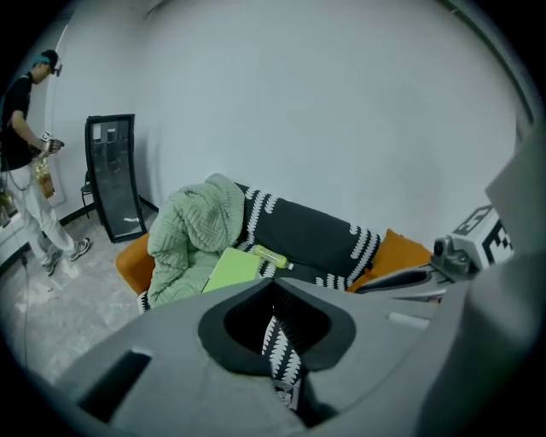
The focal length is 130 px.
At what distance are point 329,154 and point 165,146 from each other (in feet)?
4.017

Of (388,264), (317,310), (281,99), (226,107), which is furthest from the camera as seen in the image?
(226,107)

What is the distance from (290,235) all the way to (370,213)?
44.7cm

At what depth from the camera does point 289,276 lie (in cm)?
59.7

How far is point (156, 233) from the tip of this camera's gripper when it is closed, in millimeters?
451

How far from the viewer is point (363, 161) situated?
19.98 inches

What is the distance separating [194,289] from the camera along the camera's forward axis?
0.390 metres

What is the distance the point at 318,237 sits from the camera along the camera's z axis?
0.652 meters

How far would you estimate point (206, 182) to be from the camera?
641mm

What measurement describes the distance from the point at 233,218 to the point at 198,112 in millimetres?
735

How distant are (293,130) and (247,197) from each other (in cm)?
41.6

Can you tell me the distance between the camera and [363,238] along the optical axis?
0.607m

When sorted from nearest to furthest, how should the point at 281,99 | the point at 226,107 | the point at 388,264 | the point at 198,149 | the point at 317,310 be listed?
the point at 317,310, the point at 388,264, the point at 281,99, the point at 226,107, the point at 198,149

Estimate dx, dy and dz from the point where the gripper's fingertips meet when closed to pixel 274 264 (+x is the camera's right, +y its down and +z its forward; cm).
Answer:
(-0.5, 19.3, 51.9)

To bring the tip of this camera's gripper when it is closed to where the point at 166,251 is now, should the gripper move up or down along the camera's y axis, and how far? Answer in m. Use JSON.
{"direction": "down", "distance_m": 0.069}

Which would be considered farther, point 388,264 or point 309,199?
point 309,199

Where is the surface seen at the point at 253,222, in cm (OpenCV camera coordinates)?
(-10.9, 3.6, 70.1)

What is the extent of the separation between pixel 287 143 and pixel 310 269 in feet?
2.188

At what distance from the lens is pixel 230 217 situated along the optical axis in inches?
23.53

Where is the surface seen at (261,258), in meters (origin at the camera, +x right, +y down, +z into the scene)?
(-0.064, 0.222, 0.650)

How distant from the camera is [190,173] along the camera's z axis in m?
0.820

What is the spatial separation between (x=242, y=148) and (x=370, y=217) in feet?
2.578

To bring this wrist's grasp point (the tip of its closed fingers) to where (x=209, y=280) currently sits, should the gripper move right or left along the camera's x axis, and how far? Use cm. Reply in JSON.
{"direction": "left", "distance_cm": 23.6}

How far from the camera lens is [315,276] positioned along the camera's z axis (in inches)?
25.19

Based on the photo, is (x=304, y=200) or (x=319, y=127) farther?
(x=304, y=200)

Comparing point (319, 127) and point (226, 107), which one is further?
point (226, 107)

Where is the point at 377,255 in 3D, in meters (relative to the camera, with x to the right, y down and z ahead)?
(0.498, 0.192, 0.506)
